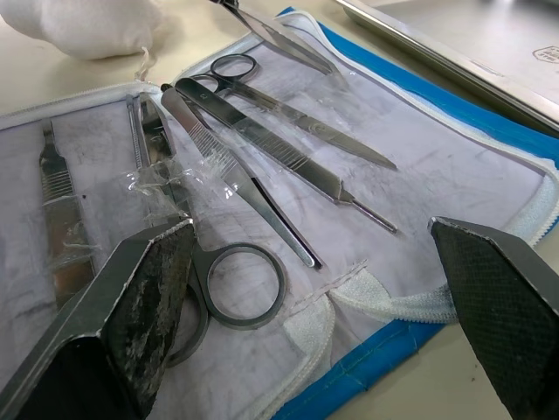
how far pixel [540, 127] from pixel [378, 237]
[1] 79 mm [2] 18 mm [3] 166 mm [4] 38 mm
1
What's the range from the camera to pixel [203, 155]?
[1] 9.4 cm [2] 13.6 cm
2
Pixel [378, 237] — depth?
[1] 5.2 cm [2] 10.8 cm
2
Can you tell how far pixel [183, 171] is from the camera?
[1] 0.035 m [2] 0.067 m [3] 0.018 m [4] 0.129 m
4
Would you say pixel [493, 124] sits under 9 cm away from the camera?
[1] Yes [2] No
2
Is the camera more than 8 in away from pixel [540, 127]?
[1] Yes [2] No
2
